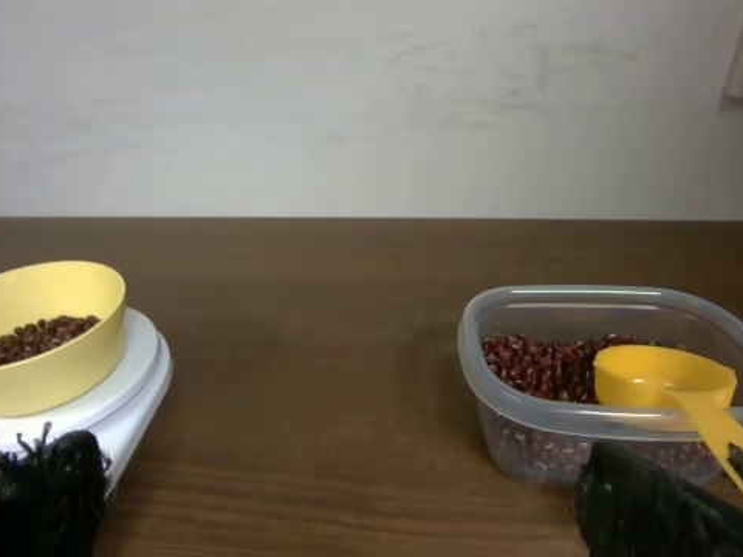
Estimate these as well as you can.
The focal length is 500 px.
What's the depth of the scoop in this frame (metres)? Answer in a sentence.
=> The camera sees the scoop at a depth of 0.236 meters.
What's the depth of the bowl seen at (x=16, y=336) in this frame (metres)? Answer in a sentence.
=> The camera sees the bowl at a depth of 0.345 meters.
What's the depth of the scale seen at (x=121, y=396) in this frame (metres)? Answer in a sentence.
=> The camera sees the scale at a depth of 0.311 meters.
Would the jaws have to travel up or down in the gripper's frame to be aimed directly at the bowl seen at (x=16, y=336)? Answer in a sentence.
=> In the tool frame, the vertical direction toward the bowl seen at (x=16, y=336) is down.
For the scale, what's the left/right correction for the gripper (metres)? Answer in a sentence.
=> Relative to the jaws, the side-to-side position of the scale is 0.141 meters to the left.
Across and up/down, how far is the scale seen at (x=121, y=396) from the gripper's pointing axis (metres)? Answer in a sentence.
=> To line the gripper up with the scale seen at (x=121, y=396) in its own frame, it should move 0.141 meters to the left and 0.125 meters down.
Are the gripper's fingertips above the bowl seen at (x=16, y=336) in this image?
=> No.
